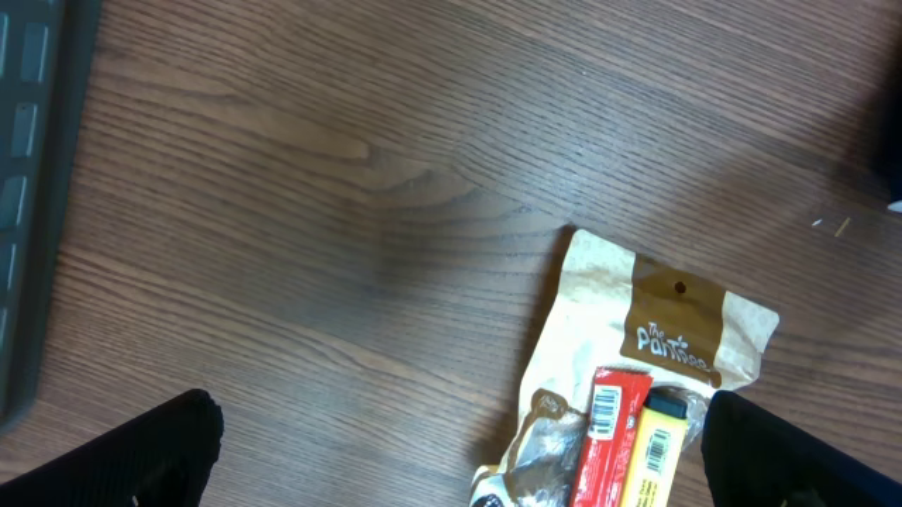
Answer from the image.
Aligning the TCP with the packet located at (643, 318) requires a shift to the right.
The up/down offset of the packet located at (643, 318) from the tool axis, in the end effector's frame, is 0.077 metres down.
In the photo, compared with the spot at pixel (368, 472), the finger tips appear higher.
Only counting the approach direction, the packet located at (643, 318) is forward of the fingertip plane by 0.150 metres.
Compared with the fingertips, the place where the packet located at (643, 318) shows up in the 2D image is higher.
